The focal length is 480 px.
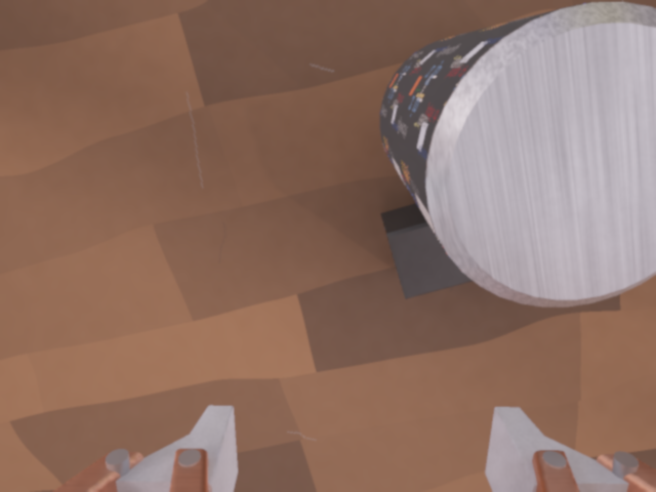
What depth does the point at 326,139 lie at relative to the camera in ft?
0.715

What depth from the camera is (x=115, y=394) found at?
0.269 meters

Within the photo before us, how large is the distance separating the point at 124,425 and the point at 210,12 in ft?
0.744

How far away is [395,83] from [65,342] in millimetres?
216

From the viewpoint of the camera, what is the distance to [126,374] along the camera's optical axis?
264mm

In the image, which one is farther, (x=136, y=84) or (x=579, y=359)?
(x=579, y=359)

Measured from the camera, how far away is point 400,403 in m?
0.269

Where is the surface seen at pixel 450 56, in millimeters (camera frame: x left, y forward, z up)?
(-32, 123, 49)

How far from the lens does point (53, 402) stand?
0.890 ft

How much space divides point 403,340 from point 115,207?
16.1 cm

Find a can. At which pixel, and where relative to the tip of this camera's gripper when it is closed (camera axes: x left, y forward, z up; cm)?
(536, 151), offset (-3.4, -2.6, 7.0)

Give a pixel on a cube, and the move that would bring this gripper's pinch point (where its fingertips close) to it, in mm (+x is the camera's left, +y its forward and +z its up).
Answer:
(419,253), offset (-30, 78, 47)

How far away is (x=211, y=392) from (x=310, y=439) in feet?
0.209

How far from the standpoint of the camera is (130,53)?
8.11 inches

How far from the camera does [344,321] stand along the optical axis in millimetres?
251

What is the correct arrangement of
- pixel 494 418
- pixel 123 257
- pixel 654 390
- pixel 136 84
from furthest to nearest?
pixel 654 390 → pixel 123 257 → pixel 136 84 → pixel 494 418

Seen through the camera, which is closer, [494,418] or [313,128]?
[494,418]

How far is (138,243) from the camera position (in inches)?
9.32

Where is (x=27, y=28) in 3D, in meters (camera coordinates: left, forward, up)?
(0.128, 0.203, 0.093)
